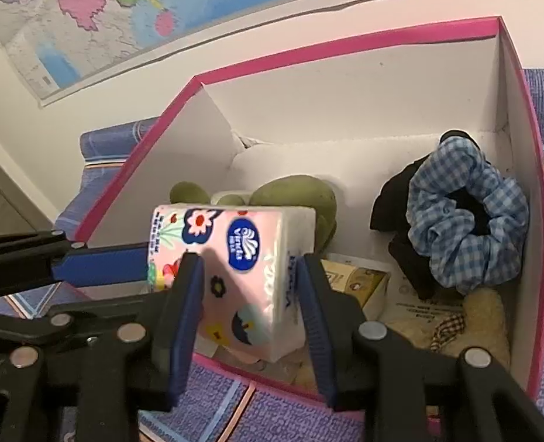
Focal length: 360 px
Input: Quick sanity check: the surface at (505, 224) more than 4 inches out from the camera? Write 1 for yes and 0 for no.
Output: 1
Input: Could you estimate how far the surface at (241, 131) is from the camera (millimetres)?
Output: 390
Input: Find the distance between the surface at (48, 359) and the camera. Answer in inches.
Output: 2.8
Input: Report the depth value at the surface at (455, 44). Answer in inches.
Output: 8.3
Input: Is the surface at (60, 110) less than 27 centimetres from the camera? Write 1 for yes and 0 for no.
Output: 0
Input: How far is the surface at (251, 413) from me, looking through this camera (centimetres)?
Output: 21.8
